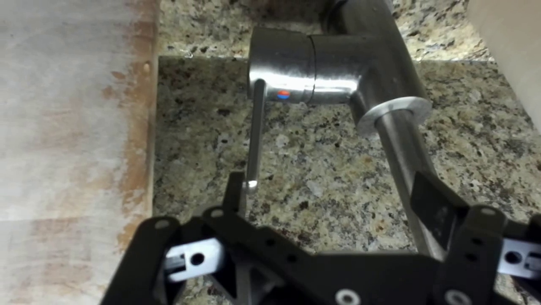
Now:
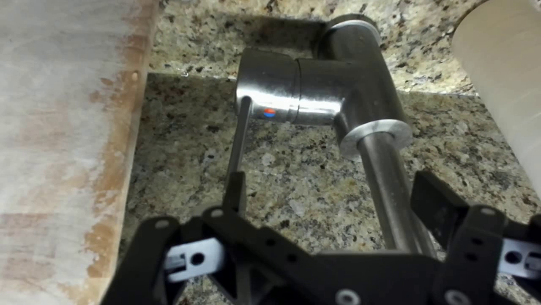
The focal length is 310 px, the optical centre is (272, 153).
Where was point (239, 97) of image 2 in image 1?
[252, 80]
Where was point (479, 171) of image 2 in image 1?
[493, 140]
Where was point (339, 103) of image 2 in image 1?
[355, 81]
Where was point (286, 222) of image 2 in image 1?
[305, 203]
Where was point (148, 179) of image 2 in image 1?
[164, 168]
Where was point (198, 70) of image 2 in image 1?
[202, 50]
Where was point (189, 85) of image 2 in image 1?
[195, 67]
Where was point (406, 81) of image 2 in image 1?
[418, 50]
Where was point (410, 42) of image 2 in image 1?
[423, 9]
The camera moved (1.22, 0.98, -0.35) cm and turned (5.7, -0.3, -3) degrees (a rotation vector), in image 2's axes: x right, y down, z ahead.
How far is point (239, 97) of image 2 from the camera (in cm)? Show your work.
Match in image 1: (252, 80)
Lens distortion: small
With the camera's turn undone = (252, 80) rotated by (-5.7, 0.3, 3) degrees = (257, 111)
Parallax in x = 257 - 239 = 18 px
Pixels from centre = 257 - 272 = -15 px
Depth = (focal length × move right - pixels from centre × move ahead) / parallax = (310 × 1.22 - (-15) × (-0.35)) / 18 = (378.2 - 5.25) / 18 = 372.95 / 18 = 20.7 cm
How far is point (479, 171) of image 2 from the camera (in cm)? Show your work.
Match in image 1: (493, 140)
Lens distortion: small
With the camera's turn undone = (493, 140) rotated by (-5.7, 0.3, 3) degrees = (496, 183)
Parallax in x = 496 - 479 = 17 px
Pixels from centre = 496 - 272 = 224 px
Depth = (focal length × move right - pixels from centre × move ahead) / parallax = (310 × 1.22 - 224 × (-0.35)) / 17 = (378.2 - (-78.4)) / 17 = 456.6 / 17 = 26.9 cm
